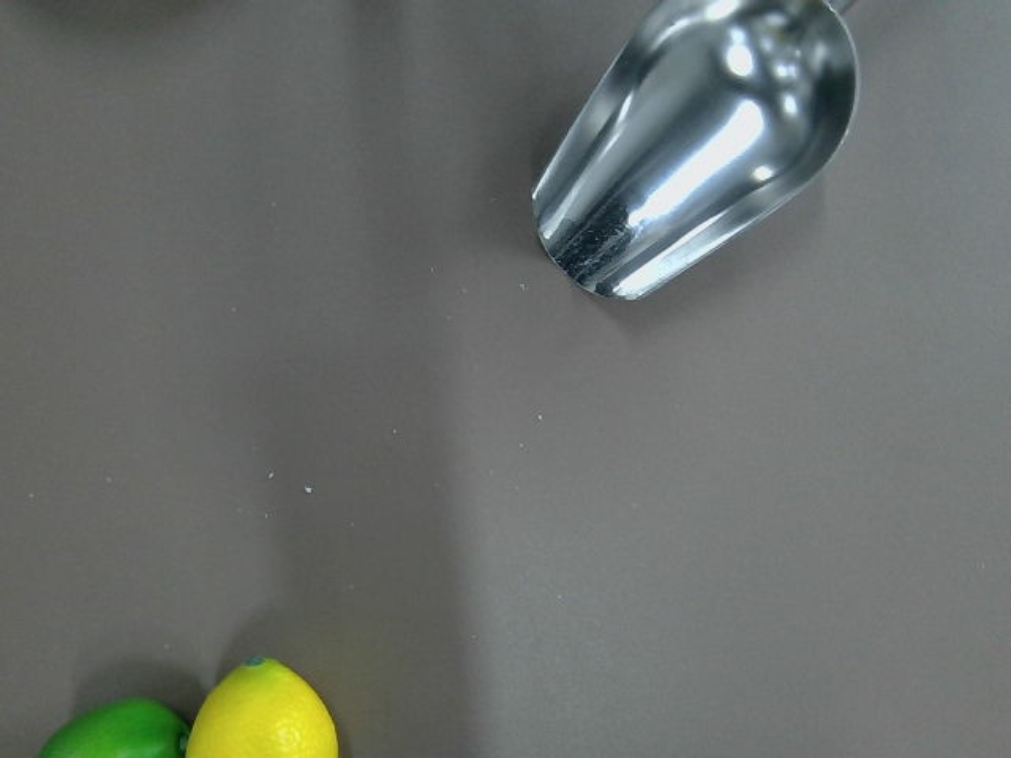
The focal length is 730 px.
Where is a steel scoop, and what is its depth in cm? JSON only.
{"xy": [703, 144], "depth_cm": 31.4}
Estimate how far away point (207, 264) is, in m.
0.356
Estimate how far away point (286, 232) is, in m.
0.353
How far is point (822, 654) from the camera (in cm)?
34.8
